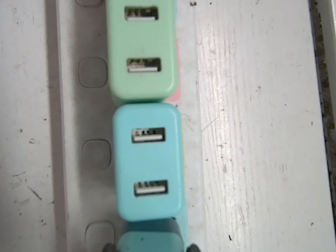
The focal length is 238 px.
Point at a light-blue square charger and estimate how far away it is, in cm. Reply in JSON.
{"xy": [146, 162], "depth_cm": 8.7}
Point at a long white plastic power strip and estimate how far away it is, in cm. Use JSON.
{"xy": [66, 96], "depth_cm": 12.9}
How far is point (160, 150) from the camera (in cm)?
8.8
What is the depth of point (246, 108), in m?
0.170
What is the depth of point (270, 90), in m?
0.172
